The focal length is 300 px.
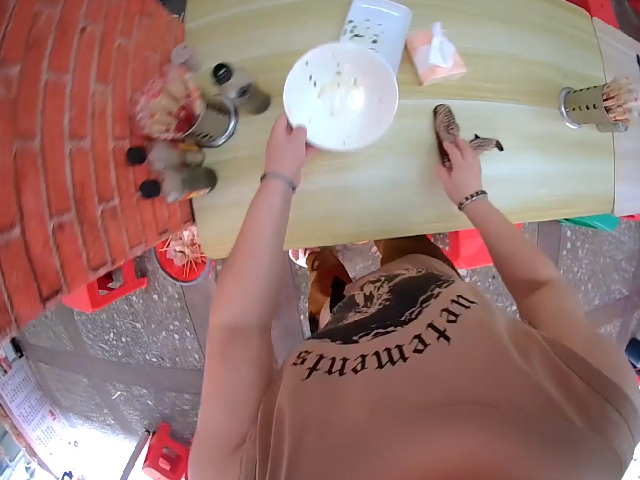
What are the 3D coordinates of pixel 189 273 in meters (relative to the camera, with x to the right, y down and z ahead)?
(-0.577, 0.144, 1.201)

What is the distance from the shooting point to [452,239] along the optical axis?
93.5 cm

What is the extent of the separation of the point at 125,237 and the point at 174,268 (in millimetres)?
834

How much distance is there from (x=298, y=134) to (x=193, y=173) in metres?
0.254

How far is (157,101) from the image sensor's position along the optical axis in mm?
371

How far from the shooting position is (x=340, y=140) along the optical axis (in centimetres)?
45.2

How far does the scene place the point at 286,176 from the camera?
0.397 metres

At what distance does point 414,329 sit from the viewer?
0.259 meters

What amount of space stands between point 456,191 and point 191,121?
1.606 ft

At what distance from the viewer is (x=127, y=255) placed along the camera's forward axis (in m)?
0.408

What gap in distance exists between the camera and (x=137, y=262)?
1.455 metres

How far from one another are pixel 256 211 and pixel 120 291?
1356 mm

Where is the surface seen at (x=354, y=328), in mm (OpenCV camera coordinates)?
(35, 93, 300)

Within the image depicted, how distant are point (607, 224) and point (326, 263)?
1.365 meters

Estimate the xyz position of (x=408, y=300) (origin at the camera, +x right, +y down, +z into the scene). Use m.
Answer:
(0.092, 0.064, 0.297)

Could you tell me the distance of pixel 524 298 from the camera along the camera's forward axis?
13.10 inches

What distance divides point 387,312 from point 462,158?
0.361 metres

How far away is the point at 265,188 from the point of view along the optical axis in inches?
15.49
